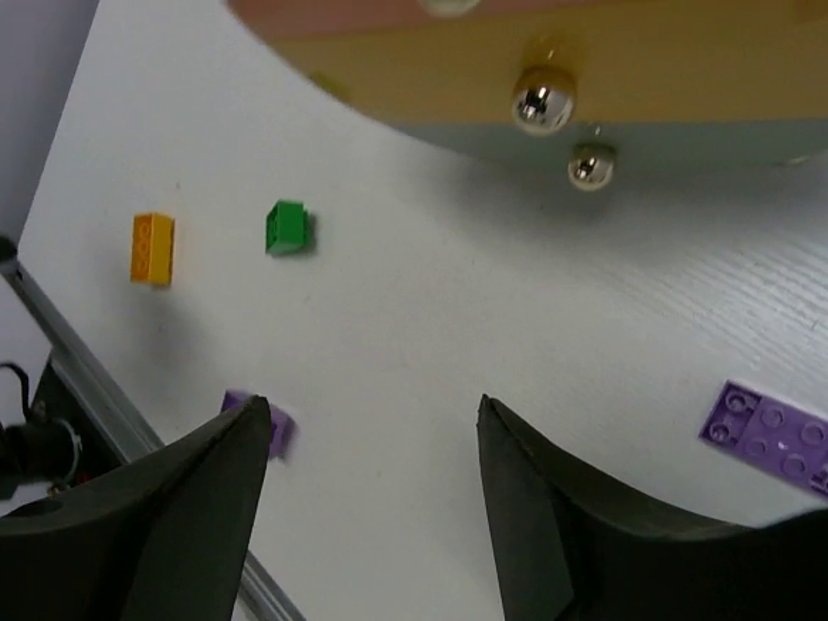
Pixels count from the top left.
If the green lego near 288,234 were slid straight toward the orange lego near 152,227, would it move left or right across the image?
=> left
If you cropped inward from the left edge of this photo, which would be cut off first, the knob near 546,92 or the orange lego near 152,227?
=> the orange lego
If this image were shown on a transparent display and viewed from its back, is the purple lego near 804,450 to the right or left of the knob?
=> left
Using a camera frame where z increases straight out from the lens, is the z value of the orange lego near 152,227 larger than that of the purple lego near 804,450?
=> yes
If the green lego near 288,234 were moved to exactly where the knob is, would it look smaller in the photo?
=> no
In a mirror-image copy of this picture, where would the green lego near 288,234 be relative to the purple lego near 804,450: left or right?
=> right
